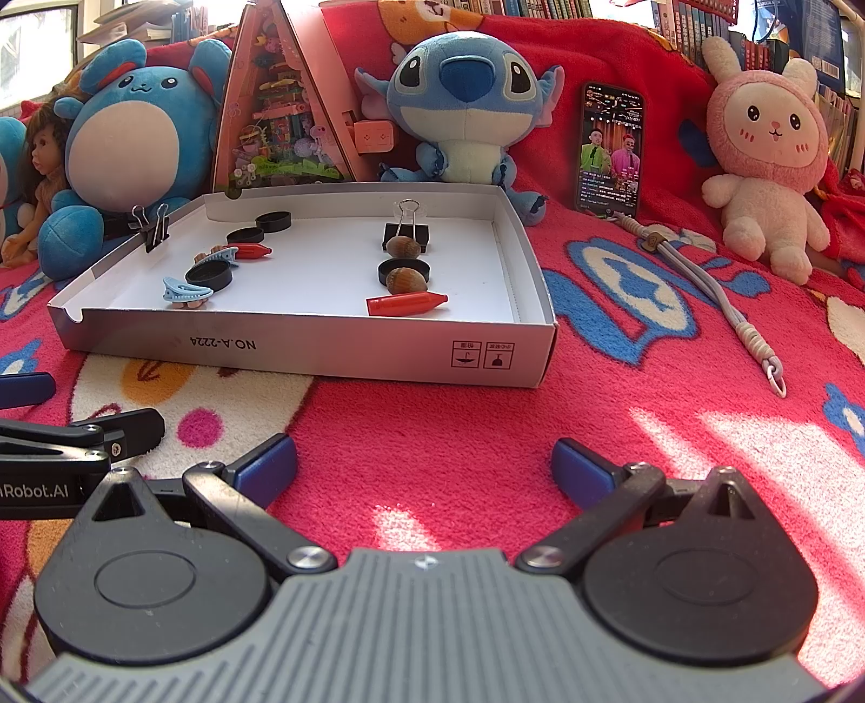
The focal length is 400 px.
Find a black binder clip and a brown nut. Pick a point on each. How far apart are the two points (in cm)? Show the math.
Black binder clip: pixel (406, 230), depth ~ 29.7 cm
Brown nut: pixel (404, 279), depth ~ 22.9 cm
Gap across the image ~ 4.9 cm
Depth gap = 29.7 - 22.9 = 6.8 cm
Distance = sqrt(gap across the image**2 + depth gap**2) = sqrt(4.9**2 + 6.8**2) = 8.4 cm
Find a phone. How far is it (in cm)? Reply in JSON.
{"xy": [611, 120], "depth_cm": 37.6}
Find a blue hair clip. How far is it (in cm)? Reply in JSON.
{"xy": [181, 293], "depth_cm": 22.2}
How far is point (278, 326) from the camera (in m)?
0.167
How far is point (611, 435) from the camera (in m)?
0.158
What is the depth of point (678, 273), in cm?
29.4
